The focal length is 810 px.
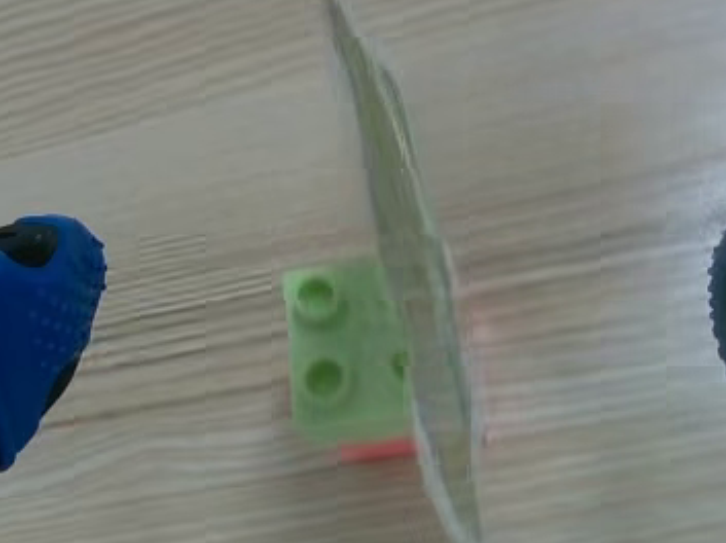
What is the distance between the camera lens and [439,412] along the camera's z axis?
15.4 centimetres

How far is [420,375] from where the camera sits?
0.480 ft

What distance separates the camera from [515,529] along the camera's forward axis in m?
0.174

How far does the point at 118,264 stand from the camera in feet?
0.735

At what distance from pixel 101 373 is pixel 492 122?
0.122 m

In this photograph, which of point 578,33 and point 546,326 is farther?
point 578,33

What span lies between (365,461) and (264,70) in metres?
0.117

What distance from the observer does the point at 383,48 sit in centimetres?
22.6

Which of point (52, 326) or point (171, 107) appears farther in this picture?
point (171, 107)

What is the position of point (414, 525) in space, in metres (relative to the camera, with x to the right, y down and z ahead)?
(0.011, 0.055, 0.180)

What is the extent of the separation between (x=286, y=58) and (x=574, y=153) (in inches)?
3.49

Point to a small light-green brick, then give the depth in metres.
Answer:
(332, 348), 0.153 metres

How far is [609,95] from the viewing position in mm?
203

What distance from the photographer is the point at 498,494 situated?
0.177 m

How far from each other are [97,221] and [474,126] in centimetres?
11.0

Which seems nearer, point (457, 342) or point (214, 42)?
point (457, 342)

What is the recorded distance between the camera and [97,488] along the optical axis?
7.96 inches

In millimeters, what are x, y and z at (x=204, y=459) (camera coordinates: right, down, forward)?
(-38, 45, 197)
